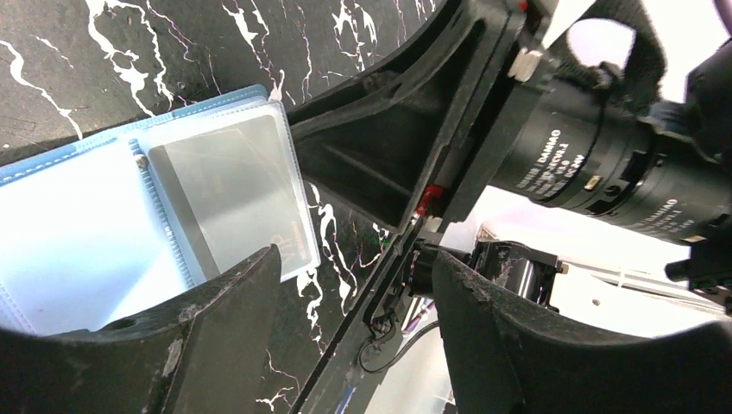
Relative to the camera, point x=534, y=206 sits at a depth of 65 centimeters.
From the lens, point x=694, y=166 is about 14 centimeters away.
Depth comparison of point x=279, y=316 and point x=76, y=373: the farther is point x=279, y=316.
Measured from the camera, point x=405, y=122 is 15 centimeters away.
The camera is separated from point x=580, y=95 by 14 centimeters.
